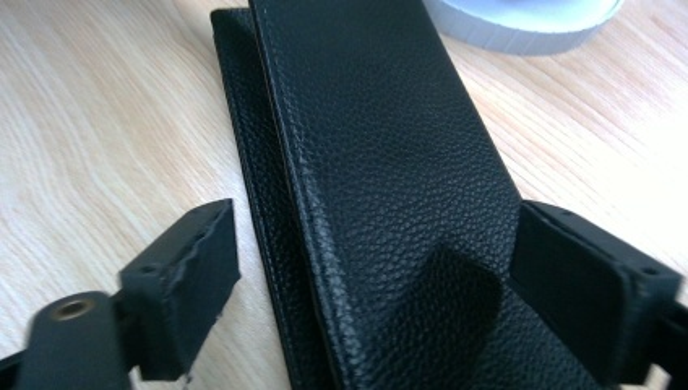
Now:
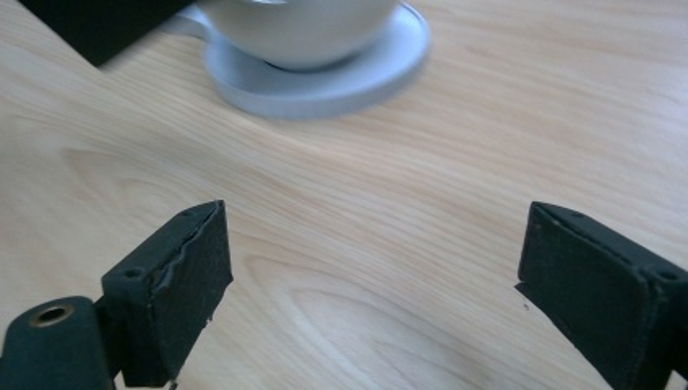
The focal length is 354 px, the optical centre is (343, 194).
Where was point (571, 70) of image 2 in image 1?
out of view
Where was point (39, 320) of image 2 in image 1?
on the gripper
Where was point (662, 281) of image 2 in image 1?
on the gripper
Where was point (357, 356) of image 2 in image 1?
hidden
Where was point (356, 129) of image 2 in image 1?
[520, 77]
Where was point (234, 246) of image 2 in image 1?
hidden
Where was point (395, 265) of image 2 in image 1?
hidden
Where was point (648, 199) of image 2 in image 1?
out of view
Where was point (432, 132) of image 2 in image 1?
[601, 112]
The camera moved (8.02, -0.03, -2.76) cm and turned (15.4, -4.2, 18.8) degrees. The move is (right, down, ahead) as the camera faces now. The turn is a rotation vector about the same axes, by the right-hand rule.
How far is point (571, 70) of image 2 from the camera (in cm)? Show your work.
Match in image 1: out of view, so can't triangulate
Depth: about 23.8 cm
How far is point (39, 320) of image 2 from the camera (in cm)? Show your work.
Match in image 1: it moves with the camera, so can't triangulate
Depth: about 5.1 cm
